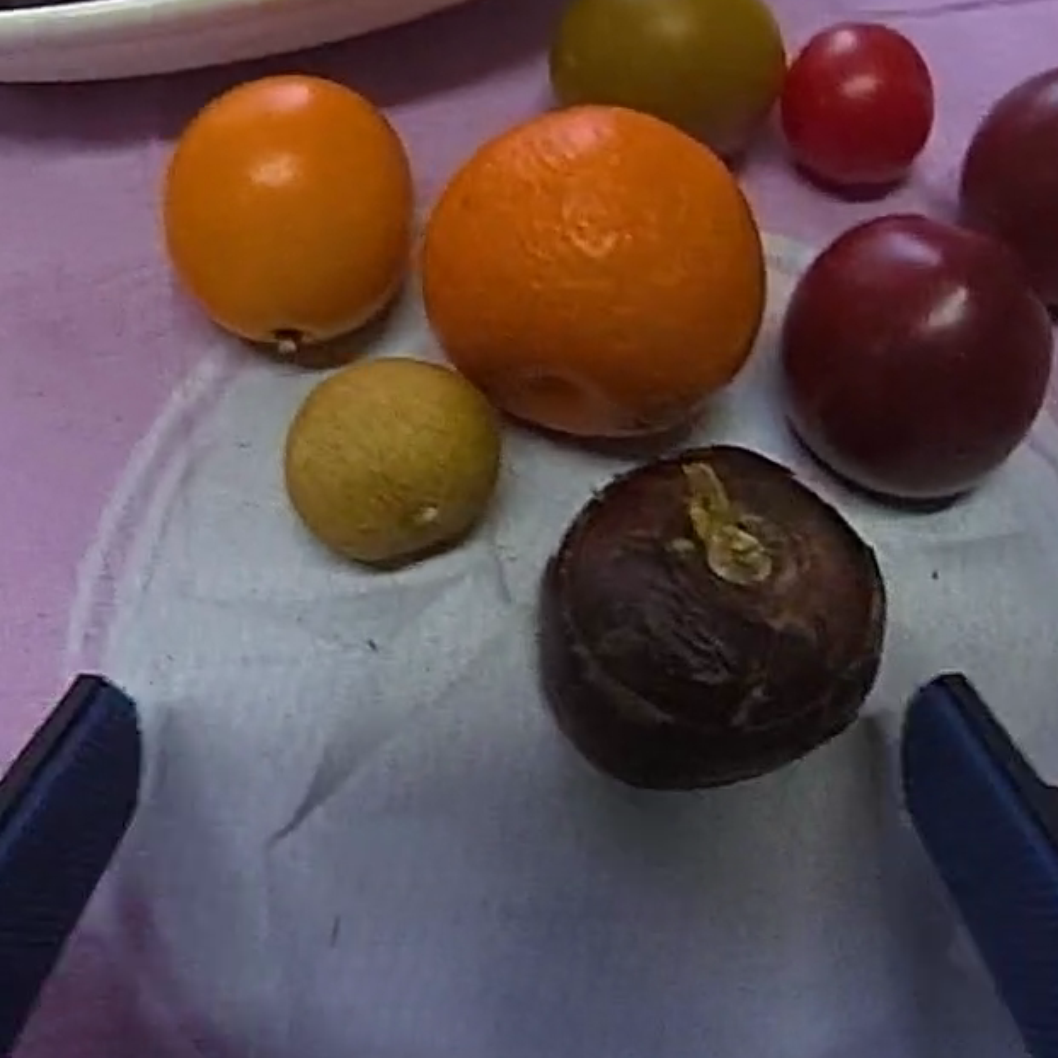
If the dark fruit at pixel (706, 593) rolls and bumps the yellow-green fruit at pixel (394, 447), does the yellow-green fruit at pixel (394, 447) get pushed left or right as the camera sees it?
left
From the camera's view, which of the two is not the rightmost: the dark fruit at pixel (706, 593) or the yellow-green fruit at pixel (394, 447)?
the yellow-green fruit
